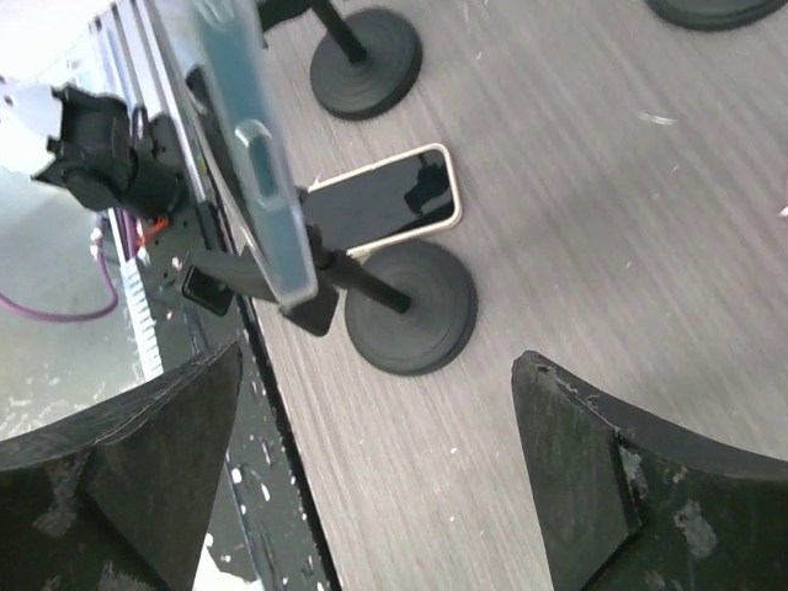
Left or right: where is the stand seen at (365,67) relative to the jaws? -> left
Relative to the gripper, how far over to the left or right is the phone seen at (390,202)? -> right 0.007 m
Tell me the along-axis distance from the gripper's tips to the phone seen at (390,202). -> 0.276 m
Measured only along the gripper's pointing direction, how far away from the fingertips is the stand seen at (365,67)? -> 0.398 m
